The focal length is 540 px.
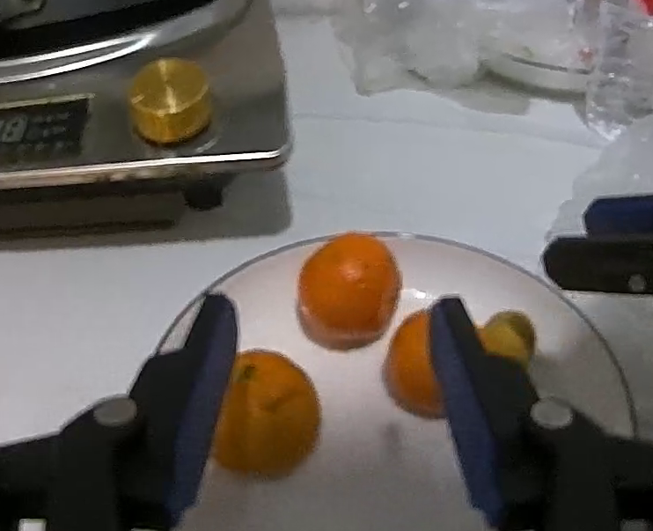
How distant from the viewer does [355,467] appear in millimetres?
188

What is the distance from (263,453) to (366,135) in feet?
0.89

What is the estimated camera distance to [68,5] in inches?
11.67

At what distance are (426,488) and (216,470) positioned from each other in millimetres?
74

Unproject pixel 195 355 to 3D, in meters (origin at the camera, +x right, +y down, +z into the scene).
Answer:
(-0.025, 0.018, 0.101)

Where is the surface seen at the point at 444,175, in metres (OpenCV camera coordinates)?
(0.077, -0.057, 0.343)

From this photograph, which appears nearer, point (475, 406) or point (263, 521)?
point (475, 406)

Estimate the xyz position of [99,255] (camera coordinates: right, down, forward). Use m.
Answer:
(-0.125, -0.002, 0.280)

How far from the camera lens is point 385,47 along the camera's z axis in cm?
41.3

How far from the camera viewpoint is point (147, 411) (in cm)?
8.6

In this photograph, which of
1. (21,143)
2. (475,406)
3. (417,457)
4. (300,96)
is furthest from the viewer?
(300,96)

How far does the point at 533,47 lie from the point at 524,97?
4.6cm

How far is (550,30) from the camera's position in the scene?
0.39 metres

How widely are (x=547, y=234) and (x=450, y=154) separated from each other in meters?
0.12

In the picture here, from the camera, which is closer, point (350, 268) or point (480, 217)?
point (350, 268)

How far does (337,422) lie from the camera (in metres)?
0.20

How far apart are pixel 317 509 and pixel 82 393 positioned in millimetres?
112

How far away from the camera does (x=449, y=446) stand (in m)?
0.19

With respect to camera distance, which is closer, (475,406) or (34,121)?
(475,406)

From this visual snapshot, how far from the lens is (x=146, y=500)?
0.232ft

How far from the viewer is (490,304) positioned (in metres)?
0.23

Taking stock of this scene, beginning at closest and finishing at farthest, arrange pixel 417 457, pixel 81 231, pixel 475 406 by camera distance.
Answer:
pixel 475 406, pixel 417 457, pixel 81 231

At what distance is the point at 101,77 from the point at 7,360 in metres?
0.16
